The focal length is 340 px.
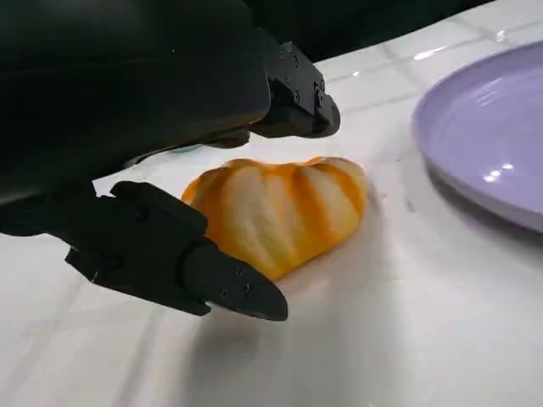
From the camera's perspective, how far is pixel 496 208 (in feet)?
0.444

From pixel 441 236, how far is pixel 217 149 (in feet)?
0.683

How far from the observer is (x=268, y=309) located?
0.117m

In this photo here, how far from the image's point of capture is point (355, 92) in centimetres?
31.4

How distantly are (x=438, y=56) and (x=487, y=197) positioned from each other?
0.249 metres

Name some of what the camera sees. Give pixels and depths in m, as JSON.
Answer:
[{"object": "bread", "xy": [281, 212], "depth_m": 0.150}]

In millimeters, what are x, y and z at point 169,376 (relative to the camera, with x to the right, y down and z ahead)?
(-45, 72, 138)

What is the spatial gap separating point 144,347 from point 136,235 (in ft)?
0.311

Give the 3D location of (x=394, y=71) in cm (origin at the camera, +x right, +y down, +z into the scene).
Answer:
(11.6, -13.2, 32.7)

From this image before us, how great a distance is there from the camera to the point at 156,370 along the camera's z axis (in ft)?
0.468

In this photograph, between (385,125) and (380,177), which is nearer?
(380,177)

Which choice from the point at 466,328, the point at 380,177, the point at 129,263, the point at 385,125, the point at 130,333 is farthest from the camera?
the point at 385,125

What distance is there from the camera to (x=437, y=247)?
0.494ft

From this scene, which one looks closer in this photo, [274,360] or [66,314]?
[274,360]

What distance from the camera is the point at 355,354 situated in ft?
0.405

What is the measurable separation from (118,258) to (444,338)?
0.365ft

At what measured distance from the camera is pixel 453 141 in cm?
20.4

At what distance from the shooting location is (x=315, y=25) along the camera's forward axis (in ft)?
1.926
